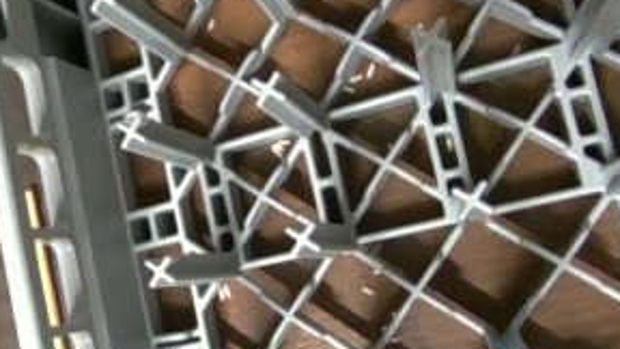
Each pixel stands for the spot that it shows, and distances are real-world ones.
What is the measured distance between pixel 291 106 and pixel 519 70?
99 millimetres

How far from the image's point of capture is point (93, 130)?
321mm

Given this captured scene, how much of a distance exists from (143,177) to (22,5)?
0.321 ft

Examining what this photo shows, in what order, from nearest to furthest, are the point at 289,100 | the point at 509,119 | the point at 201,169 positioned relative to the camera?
1. the point at 289,100
2. the point at 509,119
3. the point at 201,169

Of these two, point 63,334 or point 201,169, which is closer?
point 63,334

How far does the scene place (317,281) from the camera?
1.014 feet

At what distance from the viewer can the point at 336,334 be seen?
0.32m

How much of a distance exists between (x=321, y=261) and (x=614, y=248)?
0.363 feet

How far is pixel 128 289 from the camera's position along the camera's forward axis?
312 millimetres

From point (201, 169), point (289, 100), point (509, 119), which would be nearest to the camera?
point (289, 100)

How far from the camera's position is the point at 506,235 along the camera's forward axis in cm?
29.6

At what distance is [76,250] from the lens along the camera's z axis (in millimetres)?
281

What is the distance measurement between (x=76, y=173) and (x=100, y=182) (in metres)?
0.02

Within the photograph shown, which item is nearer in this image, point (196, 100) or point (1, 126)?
point (1, 126)

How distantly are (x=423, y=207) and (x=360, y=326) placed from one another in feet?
0.19

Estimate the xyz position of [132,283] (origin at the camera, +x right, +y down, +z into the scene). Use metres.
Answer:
(-0.083, 0.051, 0.318)

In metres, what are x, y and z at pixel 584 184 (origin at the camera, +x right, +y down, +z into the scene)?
(0.100, 0.005, 0.292)

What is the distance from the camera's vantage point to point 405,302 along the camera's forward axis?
0.30 meters

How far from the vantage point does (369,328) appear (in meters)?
0.31

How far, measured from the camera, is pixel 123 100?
345mm

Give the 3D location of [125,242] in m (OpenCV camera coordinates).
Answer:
(-0.087, 0.032, 0.321)

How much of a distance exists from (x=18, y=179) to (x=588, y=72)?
0.22 meters

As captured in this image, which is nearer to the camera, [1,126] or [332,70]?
[1,126]
